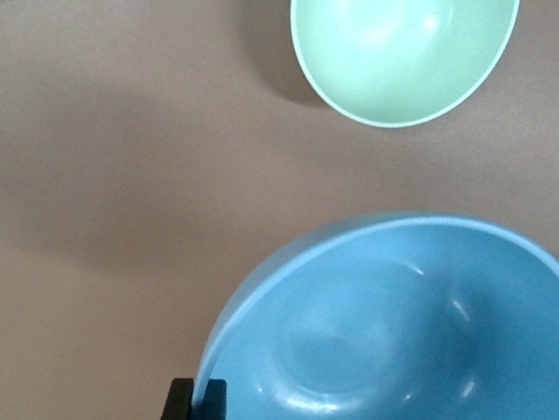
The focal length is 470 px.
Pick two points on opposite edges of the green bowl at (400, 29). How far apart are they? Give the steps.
Physical span ≈ 13.0 cm
Opposite edges: (293, 37), (509, 37)
Apparent span = 509 - 293 = 216 px
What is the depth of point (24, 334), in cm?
40.3
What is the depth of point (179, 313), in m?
0.402
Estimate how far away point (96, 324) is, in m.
0.402
